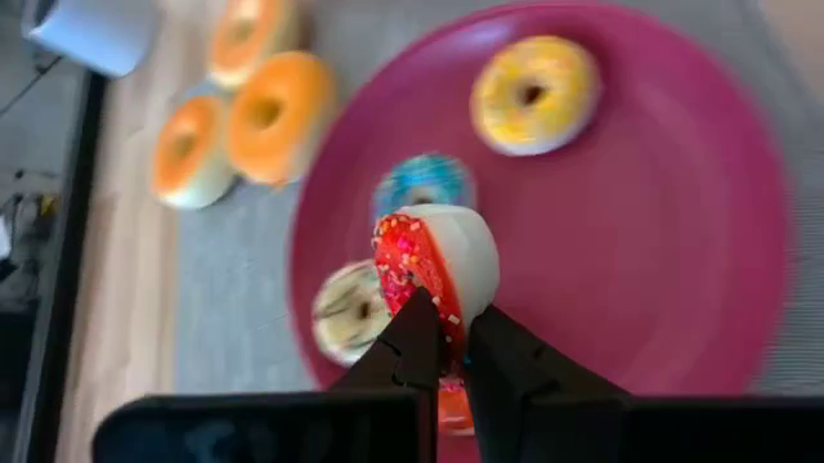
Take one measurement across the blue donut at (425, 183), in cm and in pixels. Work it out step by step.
Actual size: about 4.7 cm
Opposite edges: (374, 192), (470, 178)
Size in the image = sqrt((470 - 374)^2 + (192 - 178)^2) = 97 px
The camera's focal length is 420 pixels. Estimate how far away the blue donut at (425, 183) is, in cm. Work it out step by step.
Depth = focal length * actual size / size in the image = 420 * 4.7 / 97 = 20.4 cm
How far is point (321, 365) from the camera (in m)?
0.19
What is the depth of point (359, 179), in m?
0.23
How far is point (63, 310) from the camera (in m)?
0.38
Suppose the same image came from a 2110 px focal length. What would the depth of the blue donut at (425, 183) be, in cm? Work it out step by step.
Depth = focal length * actual size / size in the image = 2110 * 4.7 / 97 = 102.2 cm
